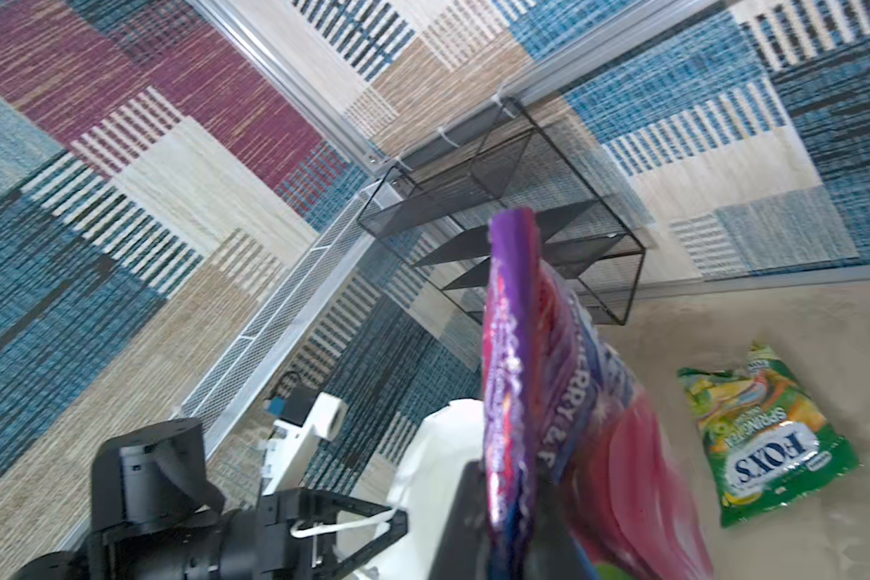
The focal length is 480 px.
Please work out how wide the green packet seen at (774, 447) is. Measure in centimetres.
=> 11.8 cm
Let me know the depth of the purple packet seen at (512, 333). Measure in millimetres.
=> 82 mm
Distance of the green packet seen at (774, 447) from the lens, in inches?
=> 18.0 in
